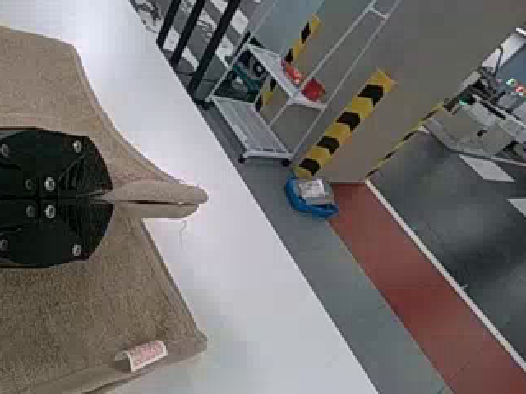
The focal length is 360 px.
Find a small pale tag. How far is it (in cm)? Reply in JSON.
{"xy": [133, 358], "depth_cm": 24.3}
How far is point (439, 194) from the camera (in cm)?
371.2
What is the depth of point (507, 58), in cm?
878.0
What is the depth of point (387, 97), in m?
2.03
